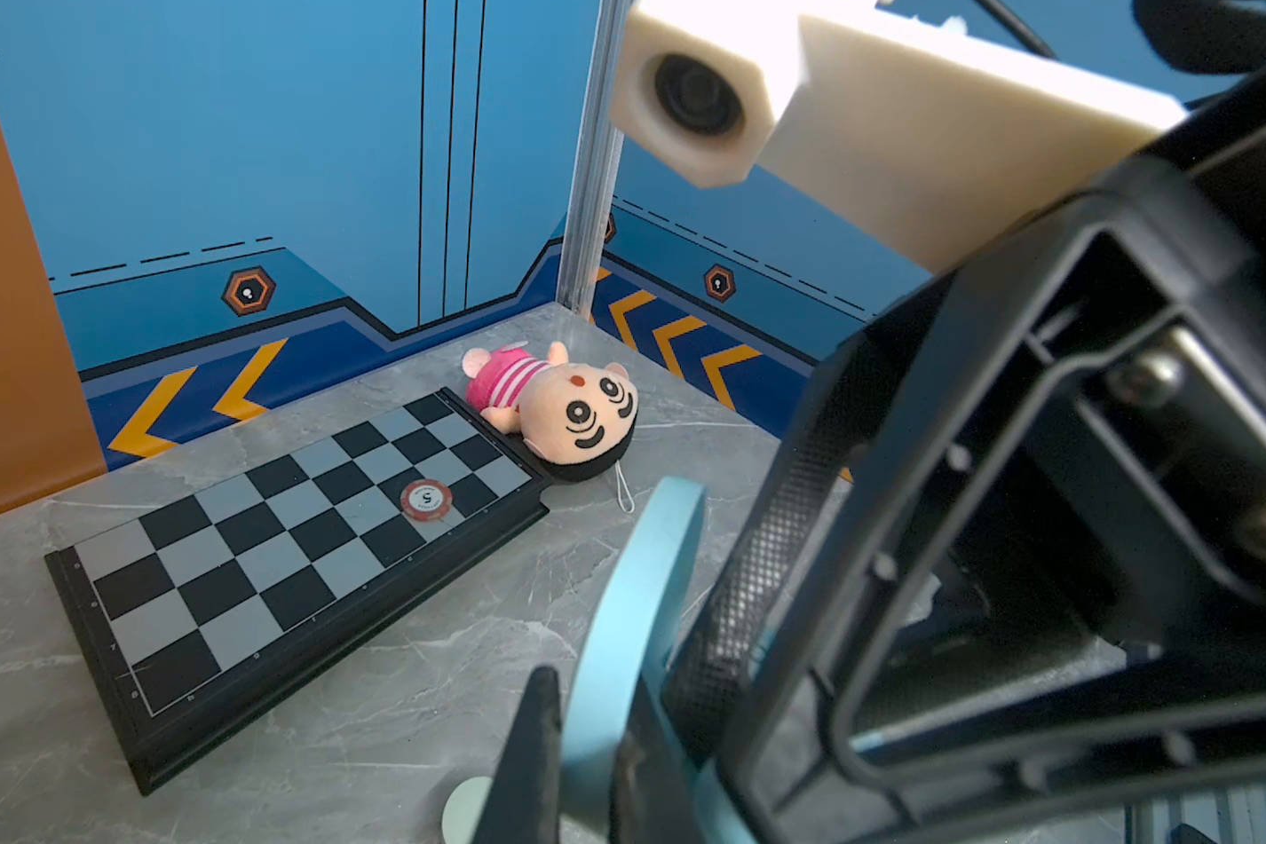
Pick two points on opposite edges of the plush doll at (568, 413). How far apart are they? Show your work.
True span: about 17.2 cm
Endpoints: (469, 378), (631, 436)
Span in the image = sqrt((631 - 469)^2 + (436 - 378)^2) = 172 px
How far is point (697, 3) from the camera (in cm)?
9.9
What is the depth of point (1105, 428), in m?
0.073
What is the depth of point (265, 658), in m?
0.360
